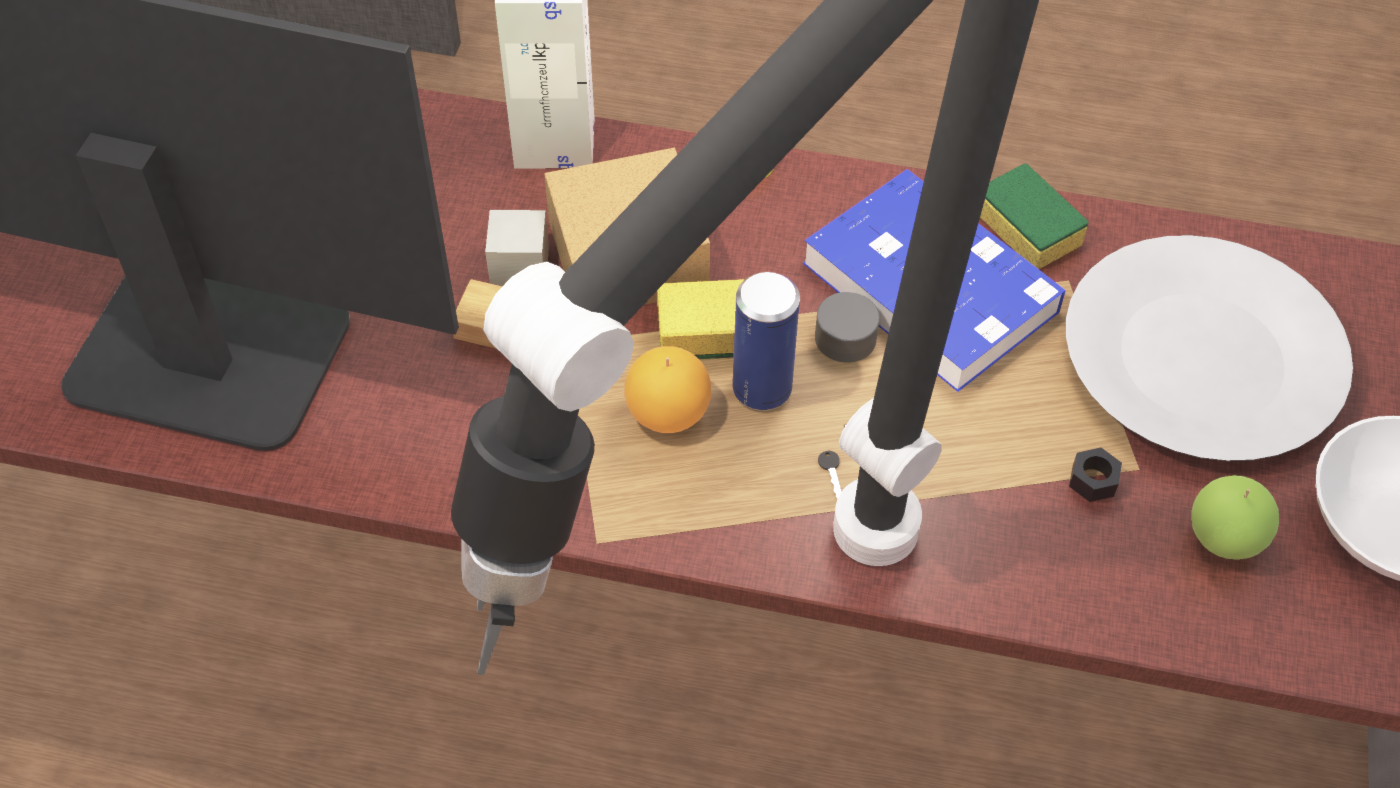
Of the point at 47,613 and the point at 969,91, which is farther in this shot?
the point at 47,613

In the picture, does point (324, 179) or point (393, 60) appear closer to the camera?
point (393, 60)

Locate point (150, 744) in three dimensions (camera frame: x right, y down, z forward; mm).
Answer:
(-660, 421, 2049)

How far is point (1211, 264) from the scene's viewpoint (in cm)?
158.6

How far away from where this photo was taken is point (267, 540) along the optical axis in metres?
2.216

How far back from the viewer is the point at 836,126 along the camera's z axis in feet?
8.731

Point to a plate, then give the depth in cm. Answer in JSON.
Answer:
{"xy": [1209, 347], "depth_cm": 154.3}

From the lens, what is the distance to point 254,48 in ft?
3.886

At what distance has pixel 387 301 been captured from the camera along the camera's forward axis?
1386 mm

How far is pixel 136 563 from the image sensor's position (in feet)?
7.200

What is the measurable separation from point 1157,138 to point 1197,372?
1216 millimetres

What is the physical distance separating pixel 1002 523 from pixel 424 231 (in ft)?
1.765

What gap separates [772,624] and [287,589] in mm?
619

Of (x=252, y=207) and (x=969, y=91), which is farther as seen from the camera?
(x=252, y=207)

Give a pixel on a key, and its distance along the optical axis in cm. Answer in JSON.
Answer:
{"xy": [831, 466], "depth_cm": 146.6}

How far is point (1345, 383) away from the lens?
4.907 ft

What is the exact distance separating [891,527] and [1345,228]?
4.766 feet

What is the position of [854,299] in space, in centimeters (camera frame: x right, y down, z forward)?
(13.9, -8.5, 153.5)

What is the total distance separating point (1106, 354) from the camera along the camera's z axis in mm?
1531
